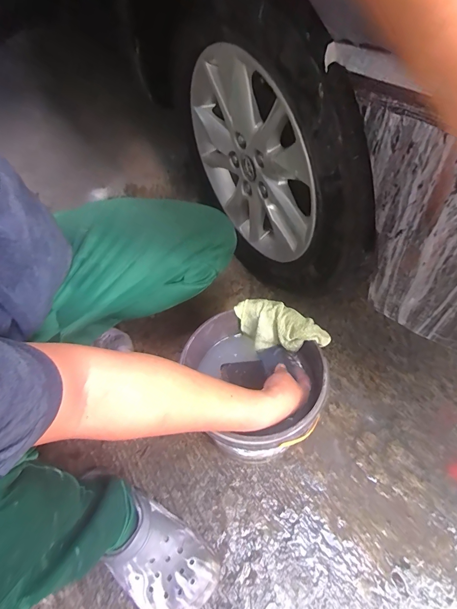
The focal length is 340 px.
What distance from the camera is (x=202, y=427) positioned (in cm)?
41.1

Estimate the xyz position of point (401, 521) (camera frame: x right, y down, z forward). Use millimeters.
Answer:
(300, 376, 581)

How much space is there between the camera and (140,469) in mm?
656

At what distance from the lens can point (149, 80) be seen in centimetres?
88.1

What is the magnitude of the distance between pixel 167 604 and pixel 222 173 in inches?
34.35

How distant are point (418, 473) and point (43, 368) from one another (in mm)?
661

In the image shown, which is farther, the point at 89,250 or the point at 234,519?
the point at 234,519

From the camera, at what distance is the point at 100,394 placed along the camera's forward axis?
340 millimetres

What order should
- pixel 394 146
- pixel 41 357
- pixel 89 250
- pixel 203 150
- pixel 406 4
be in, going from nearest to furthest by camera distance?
pixel 406 4
pixel 41 357
pixel 394 146
pixel 89 250
pixel 203 150

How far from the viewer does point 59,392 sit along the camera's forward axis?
0.28 m

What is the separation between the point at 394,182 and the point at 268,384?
30.3cm

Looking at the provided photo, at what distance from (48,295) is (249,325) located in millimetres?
325

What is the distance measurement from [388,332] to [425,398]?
0.541ft

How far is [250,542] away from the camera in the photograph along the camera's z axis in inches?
22.74

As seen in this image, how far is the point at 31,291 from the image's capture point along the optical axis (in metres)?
0.36

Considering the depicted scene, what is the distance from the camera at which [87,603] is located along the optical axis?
0.53 metres

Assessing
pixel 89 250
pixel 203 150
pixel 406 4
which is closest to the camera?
pixel 406 4

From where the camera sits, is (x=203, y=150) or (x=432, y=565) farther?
(x=203, y=150)

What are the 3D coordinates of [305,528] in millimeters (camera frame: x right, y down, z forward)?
(134, 392, 587)

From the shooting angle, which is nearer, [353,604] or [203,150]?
[353,604]

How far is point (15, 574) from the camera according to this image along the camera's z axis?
0.25 meters

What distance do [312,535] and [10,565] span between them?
1.638ft

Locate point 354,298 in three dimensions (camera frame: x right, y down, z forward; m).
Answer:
(0.321, -0.016, 0.858)
